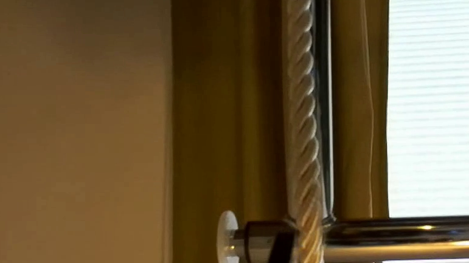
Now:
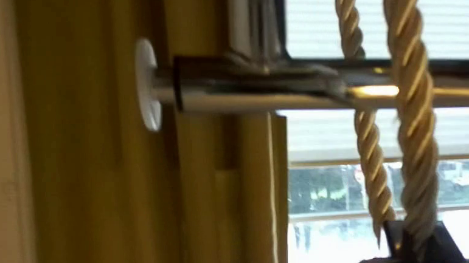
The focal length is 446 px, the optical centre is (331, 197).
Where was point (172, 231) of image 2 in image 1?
out of view
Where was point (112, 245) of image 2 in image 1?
out of view
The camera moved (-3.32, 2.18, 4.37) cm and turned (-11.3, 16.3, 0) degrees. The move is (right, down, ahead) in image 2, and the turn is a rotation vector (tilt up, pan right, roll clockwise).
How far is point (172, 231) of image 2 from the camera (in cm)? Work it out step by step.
Match in image 1: out of view, so can't triangulate
Depth ≈ 97.9 cm
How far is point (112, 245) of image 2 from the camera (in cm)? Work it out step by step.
Match in image 1: out of view, so can't triangulate
Depth ≈ 96.2 cm
